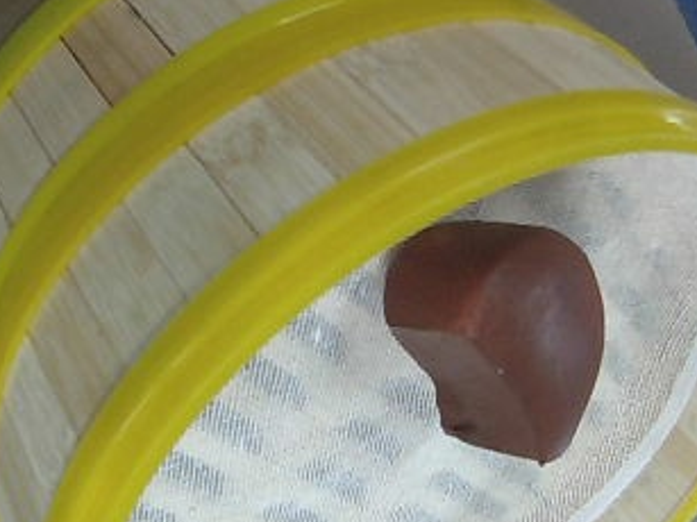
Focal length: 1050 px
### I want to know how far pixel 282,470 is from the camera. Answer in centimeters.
27.7

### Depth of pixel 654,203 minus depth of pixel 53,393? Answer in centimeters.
4.3

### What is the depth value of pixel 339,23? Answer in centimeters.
22.9

